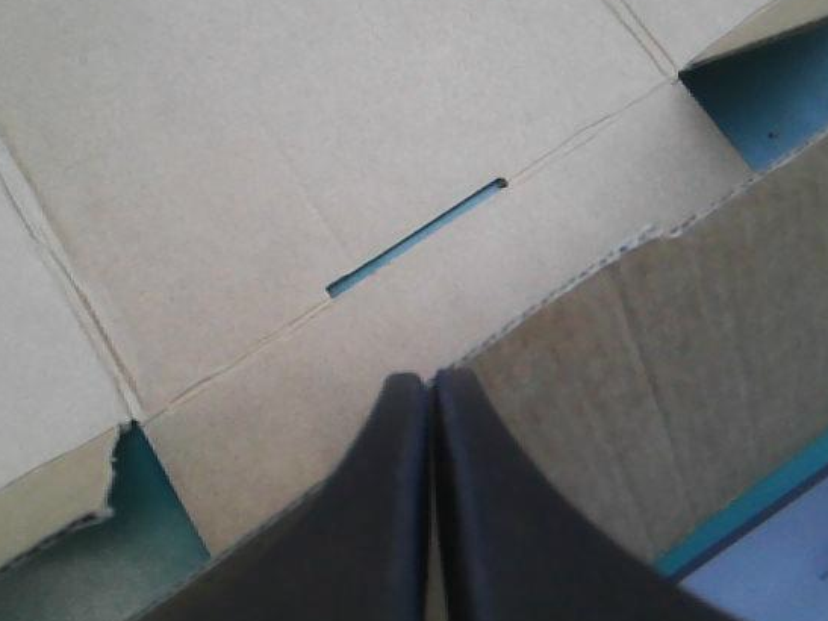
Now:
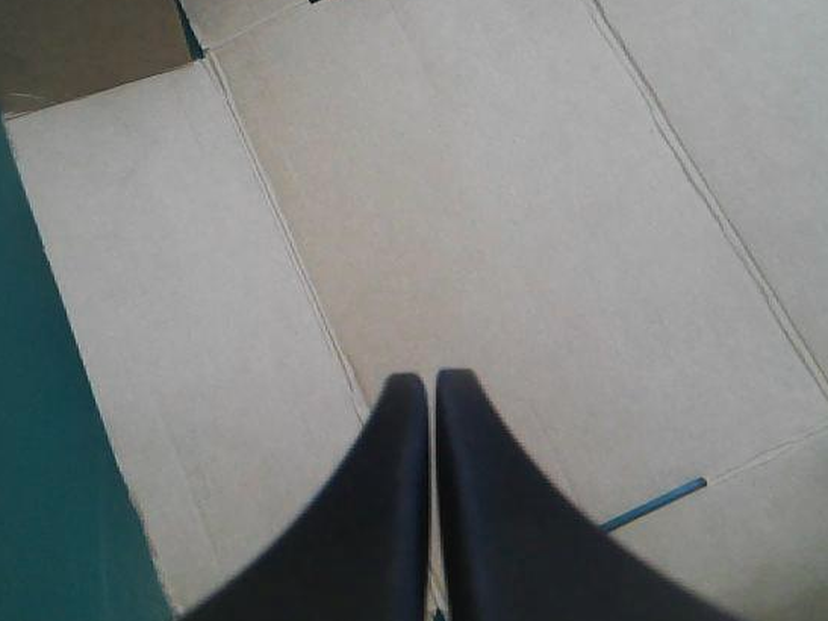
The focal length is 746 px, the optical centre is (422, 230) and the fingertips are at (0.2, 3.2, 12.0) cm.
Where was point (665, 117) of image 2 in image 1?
out of view
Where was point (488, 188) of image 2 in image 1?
out of view
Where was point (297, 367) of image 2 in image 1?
out of view
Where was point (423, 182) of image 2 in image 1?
out of view
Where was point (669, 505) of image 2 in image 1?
[462, 217]
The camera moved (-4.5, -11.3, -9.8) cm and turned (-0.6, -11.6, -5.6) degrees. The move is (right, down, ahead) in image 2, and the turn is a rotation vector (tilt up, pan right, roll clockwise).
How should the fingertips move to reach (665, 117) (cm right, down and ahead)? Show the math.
Same point in image 1: out of view, so can't triangulate
Estimated depth: about 34.0 cm
Right of the camera = (x - centre x) * depth / focal length = (665 - 422) * 34.0 / 746 = 11.1 cm
Down from the camera = (y - centre y) * depth / focal length = (117 - 230) * 34.0 / 746 = -5.2 cm
From the fingertips = (right, down, depth) - fingertips = (11.1, -5.2, 34.0) - (0.2, 3.2, 12.0) = (10.9, -8.4, 22.0) cm
Would the fingertips close on that exact spot? no
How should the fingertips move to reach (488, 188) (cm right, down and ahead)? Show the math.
Same point in image 1: out of view, so can't triangulate
Estimated depth: about 34.7 cm
Right of the camera = (x - centre x) * depth / focal length = (488 - 422) * 34.7 / 746 = 3.1 cm
Down from the camera = (y - centre y) * depth / focal length = (188 - 230) * 34.7 / 746 = -2.0 cm
From the fingertips = (right, down, depth) - fingertips = (3.1, -2.0, 34.7) - (0.2, 3.2, 12.0) = (2.9, -5.2, 22.7) cm
Would the fingertips close on that exact spot? no
